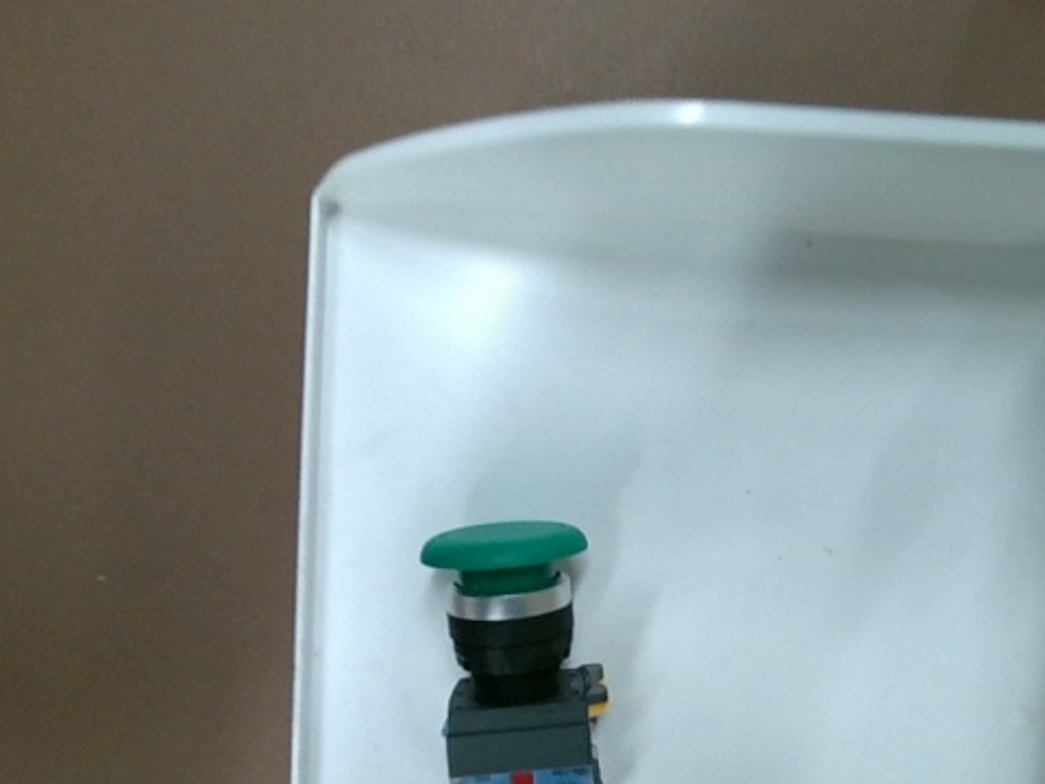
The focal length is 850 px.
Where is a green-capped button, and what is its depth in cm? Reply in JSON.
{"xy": [499, 556], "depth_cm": 18.4}
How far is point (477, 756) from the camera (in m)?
0.196
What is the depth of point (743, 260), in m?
0.225
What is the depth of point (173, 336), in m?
0.289
